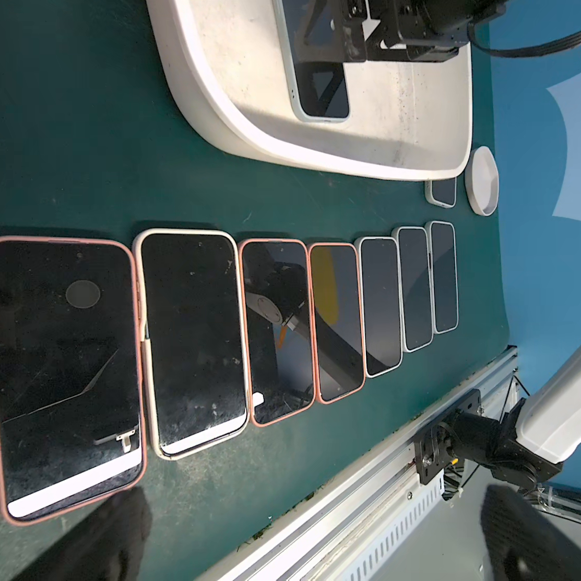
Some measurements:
(1) If we only count the gripper's forward direction, how far is the pink phone at (283, 390) from the fingertips?
Solution: 17.9 cm
(2) What's the horizontal offset of the pink phone at (283, 390) from the tool tip in this view?
Solution: left by 3.1 cm
(3) Tool tip moves 20 cm along its heading. Still short of the top phone at (318, 86) afterwards?
Solution: yes
(4) To point directly at the top phone at (318, 86), which way does the arm need to shift in the wrist camera view, upward or downward?
Solution: up
